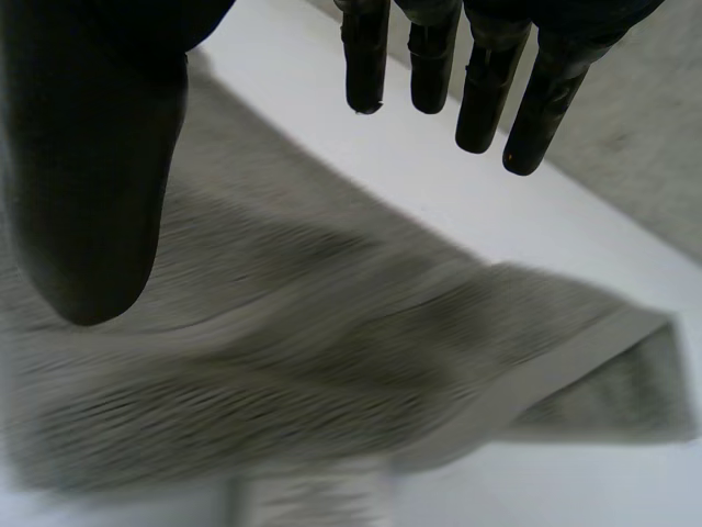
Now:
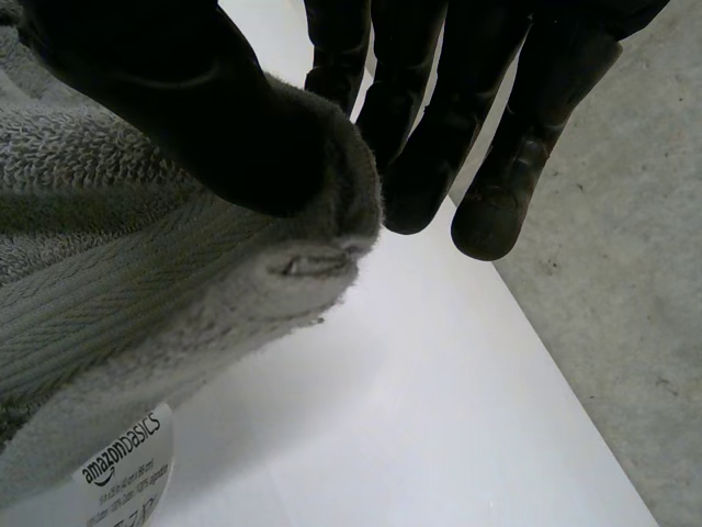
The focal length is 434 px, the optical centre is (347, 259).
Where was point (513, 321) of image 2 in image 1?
[598, 211]
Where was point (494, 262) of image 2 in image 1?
[552, 163]
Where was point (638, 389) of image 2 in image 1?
out of view
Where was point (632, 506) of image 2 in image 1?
out of view
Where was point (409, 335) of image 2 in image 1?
[500, 250]
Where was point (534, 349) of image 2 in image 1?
[633, 232]
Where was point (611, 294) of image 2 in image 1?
[700, 141]
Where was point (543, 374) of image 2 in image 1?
[654, 253]
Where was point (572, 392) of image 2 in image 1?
[692, 263]
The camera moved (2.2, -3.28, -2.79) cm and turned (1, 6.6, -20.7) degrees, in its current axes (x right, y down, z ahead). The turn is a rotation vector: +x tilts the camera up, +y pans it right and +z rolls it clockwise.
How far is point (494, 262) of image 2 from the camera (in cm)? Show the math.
Same point in image 1: (552, 163)
Lens distortion: small
Without the rotation = (552, 163) rotated by (-1, -6.6, 20.7) degrees = (512, 241)
Shift in y = 241 - 262 = -21 px
Pixels from centre = 241 - 259 = -18 px
Depth = (focal length * move down - pixels from centre * move ahead) / shift = (434 * (-3.28) - (-18) * (-2.79)) / (-21) = (-1423.52 - 50.22) / (-21) = -1473.74 / (-21) = 70.2 cm
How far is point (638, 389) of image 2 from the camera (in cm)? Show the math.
Same point in image 1: out of view, so can't triangulate
Depth ≈ 58.3 cm
